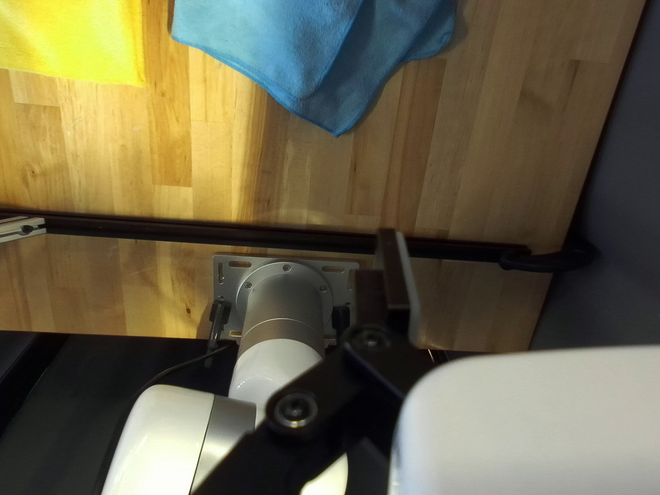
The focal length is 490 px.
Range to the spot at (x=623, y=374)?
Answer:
Depth: 7.3cm.
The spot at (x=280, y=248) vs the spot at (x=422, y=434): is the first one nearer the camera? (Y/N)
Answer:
N
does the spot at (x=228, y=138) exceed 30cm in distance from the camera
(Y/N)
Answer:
Y
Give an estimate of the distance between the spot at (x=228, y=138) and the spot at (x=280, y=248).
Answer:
Estimated: 14.5cm.
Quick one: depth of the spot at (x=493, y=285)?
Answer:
About 65.2cm.
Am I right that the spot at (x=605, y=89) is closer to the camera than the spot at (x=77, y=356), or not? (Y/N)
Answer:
Y
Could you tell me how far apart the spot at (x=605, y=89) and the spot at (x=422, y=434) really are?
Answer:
I get 60.5cm.
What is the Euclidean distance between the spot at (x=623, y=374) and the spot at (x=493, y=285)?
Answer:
It comes to 60.7cm.
